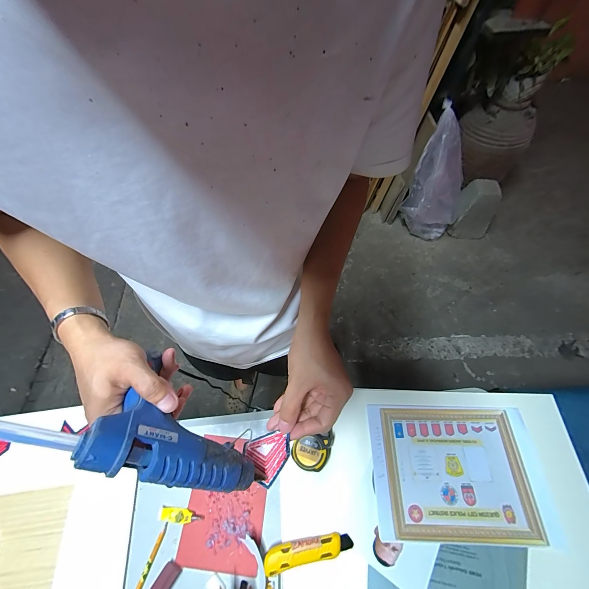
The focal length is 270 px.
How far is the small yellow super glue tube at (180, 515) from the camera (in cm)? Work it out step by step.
Opposite edges: (158, 513), (202, 518)
Actual size parallel to the image plane ≈ 7.8 cm
Size in pixels = √((202 − 158)² + (518 − 513)²) = 44 px
Distance from the camera = focal length × actual size / size in pixels = 270 × 7.8 / 44 = 47.9 cm
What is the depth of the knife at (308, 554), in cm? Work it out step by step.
Opposite edges: (263, 564), (350, 538)
Actual size parallel to the image plane ≈ 15.1 cm
Size in pixels = √((350 − 263)² + (564 − 538)²) = 91 px
Distance from the camera = focal length × actual size / size in pixels = 270 × 15.1 / 91 = 44.8 cm
